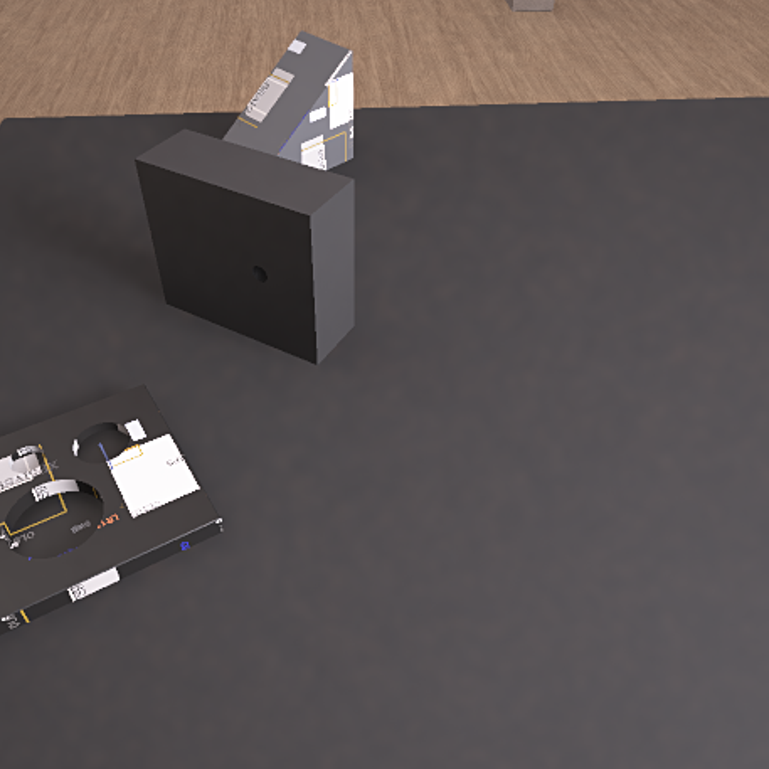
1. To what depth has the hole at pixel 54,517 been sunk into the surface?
1 cm
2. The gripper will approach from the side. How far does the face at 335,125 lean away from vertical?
0°
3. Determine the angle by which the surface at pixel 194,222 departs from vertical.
0°
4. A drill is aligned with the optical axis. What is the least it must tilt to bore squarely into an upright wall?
44°
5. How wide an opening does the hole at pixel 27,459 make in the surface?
2 cm
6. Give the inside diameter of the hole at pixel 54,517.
5 cm
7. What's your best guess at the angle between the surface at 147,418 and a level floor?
0°
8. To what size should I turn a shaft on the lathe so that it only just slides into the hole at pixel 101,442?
3 cm
